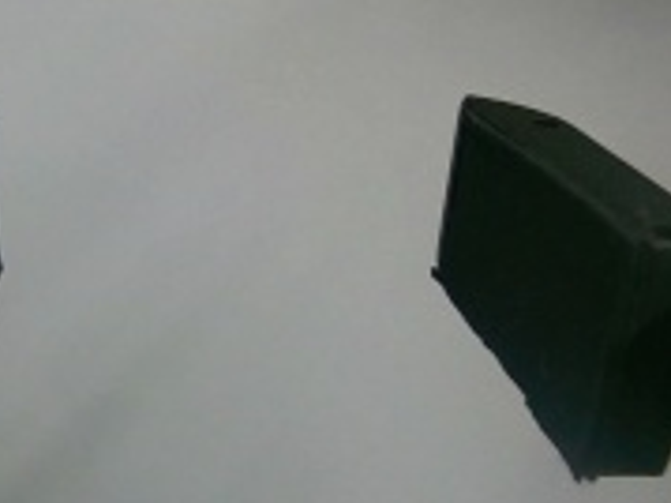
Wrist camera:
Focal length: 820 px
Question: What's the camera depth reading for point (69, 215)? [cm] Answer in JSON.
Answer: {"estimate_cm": 21.6}

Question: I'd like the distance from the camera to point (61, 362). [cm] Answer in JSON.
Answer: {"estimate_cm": 19.4}

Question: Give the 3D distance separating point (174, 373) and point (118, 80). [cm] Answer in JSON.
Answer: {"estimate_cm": 9.9}

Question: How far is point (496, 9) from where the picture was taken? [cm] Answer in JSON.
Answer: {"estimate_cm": 34.5}

